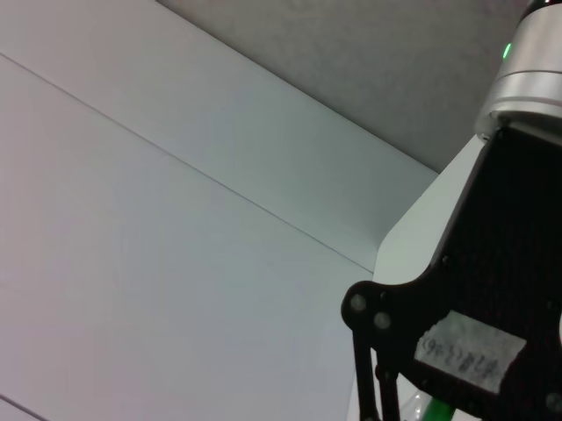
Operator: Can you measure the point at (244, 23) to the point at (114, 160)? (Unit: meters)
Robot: 0.419
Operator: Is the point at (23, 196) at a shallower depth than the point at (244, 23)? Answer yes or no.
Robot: yes
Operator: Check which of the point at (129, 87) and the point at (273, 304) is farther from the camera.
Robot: point at (129, 87)
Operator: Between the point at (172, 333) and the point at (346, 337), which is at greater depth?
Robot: point at (346, 337)
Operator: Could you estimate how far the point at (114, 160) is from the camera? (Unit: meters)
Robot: 0.696
